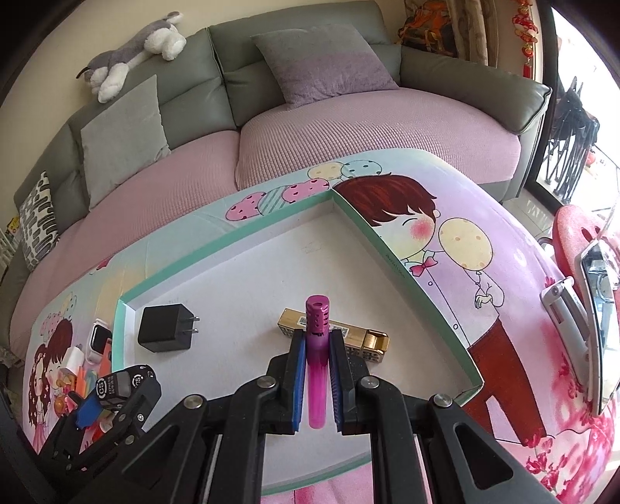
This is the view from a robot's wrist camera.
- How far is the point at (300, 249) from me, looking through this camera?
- roughly 24.3 cm
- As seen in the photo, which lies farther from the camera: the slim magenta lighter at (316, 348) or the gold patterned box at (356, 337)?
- the gold patterned box
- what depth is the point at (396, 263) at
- roughly 18.3 cm
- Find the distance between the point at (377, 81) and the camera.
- roughly 60.0 cm
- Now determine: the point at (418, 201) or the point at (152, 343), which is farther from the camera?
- the point at (418, 201)
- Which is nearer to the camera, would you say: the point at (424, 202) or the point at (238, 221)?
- the point at (424, 202)
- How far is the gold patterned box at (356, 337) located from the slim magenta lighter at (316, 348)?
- roughly 6.1 cm
